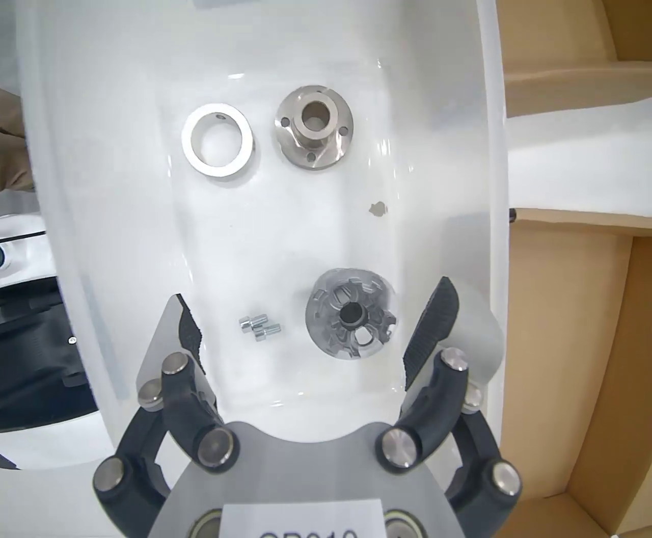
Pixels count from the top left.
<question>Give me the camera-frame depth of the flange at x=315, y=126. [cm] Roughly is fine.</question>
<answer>18 cm.</answer>
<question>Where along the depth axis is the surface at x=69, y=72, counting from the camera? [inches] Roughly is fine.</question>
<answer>4 in.</answer>
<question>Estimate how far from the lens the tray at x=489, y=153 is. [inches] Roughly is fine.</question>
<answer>4 in.</answer>
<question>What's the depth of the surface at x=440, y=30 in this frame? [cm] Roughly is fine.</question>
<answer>12 cm.</answer>
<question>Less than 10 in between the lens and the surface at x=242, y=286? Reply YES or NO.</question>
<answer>YES.</answer>
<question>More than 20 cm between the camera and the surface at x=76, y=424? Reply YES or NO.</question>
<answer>YES.</answer>
